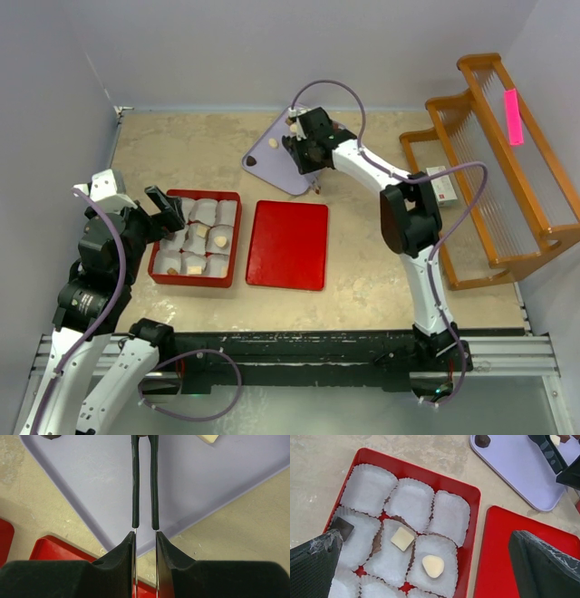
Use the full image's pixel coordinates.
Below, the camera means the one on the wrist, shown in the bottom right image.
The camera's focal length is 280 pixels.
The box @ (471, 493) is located 0.308 m from the end effector's fingertips.
